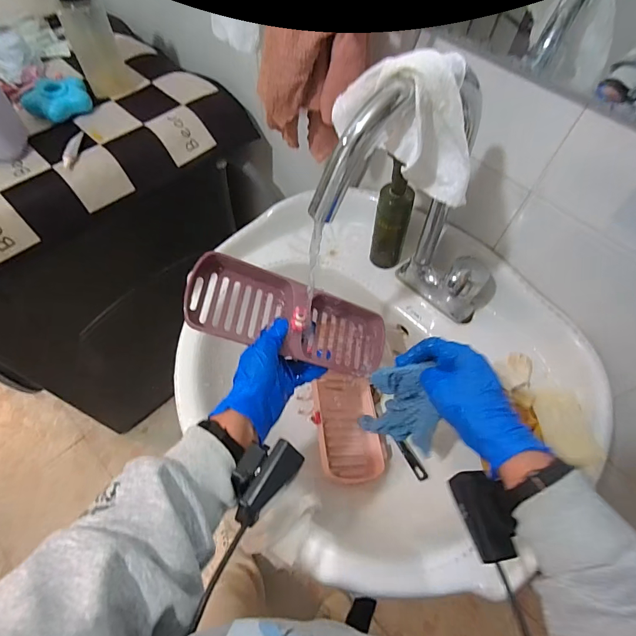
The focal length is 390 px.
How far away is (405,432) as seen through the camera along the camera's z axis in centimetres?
47.6

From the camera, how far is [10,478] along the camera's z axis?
1127 mm

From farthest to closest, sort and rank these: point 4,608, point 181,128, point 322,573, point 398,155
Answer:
point 181,128 → point 322,573 → point 398,155 → point 4,608

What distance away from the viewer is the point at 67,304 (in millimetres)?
769

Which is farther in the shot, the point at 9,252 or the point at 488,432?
the point at 9,252

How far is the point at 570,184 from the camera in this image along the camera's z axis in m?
0.41

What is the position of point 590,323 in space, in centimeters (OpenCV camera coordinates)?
(39.1, 0.8, 55.4)

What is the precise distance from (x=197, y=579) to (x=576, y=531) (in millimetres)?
268

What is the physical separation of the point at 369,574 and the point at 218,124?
0.77m

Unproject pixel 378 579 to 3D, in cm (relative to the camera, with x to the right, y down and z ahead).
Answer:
(6.5, 28.2, 41.5)

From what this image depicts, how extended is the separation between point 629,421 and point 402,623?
0.81 metres

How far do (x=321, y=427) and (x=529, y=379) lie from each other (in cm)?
29.5

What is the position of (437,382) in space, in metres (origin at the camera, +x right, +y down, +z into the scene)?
(0.111, 0.060, 0.356)

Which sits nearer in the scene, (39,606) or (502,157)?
(39,606)

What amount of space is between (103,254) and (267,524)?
25.15 inches

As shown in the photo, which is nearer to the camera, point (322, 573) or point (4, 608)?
point (4, 608)

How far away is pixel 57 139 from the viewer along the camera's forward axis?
0.61 meters

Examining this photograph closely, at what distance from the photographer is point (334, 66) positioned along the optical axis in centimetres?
41.6

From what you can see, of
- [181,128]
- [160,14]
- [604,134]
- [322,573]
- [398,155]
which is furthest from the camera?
[160,14]

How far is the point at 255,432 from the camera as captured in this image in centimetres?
36.5

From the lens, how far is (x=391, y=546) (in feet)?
1.58

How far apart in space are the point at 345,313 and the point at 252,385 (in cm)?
18.5

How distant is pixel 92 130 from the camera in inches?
24.87
